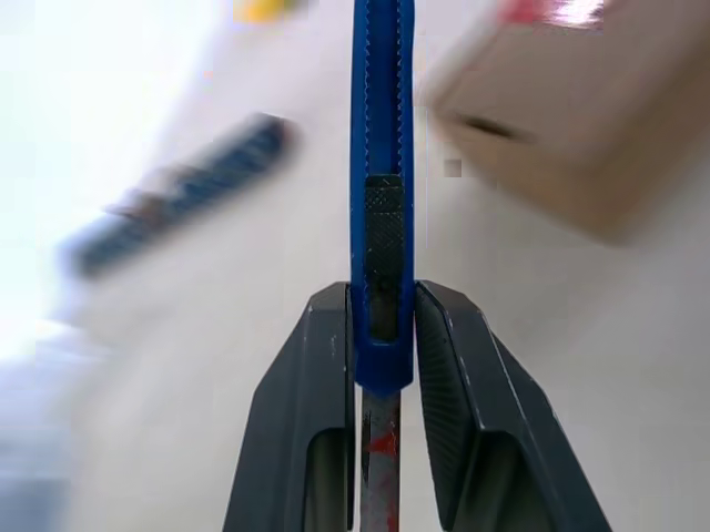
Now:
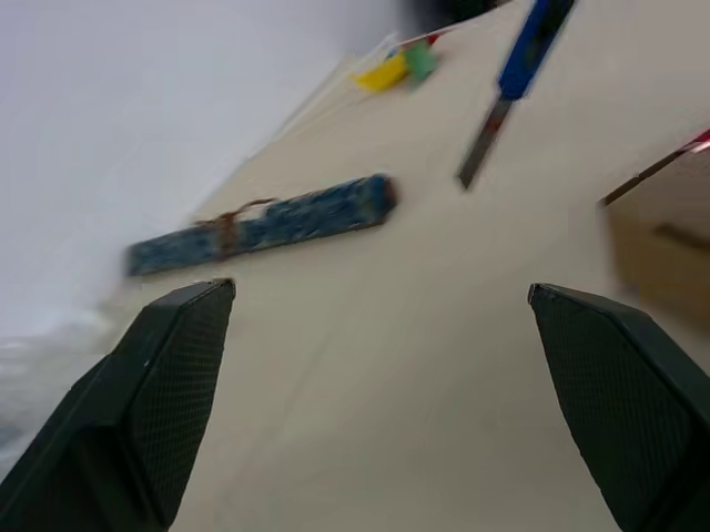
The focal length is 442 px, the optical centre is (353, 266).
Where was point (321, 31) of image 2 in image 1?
out of view
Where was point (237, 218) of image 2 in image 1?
[159, 200]
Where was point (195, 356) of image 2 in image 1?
on the gripper
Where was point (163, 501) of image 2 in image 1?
on the gripper
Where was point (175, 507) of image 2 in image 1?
on the gripper
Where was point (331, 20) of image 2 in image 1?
out of view
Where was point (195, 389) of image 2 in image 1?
on the gripper
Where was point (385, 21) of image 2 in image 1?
out of view
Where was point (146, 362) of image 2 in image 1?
on the gripper
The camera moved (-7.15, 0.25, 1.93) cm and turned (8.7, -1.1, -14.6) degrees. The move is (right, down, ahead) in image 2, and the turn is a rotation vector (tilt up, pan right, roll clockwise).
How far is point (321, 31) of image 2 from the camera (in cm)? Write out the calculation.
In image 1: out of view, so can't triangulate
Depth by eye ≈ 80.1 cm
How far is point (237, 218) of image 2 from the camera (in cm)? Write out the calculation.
In image 1: (159, 200)
Lens distortion: small
Corrected for the turn = (159, 200) rotated by (-8.7, 1.1, 14.6) degrees = (186, 223)
Parallax in x = 186 - 237 = -51 px
Pixels from centre = 186 - 353 = -167 px
Depth = (focal length · move right - pixels from centre · move ahead) / parallax = (442 · (-7.15) - (-167) · 1.93) / (-51) = (-3160.3 - (-322.31)) / (-51) = -2837.99 / (-51) = 55.6 cm
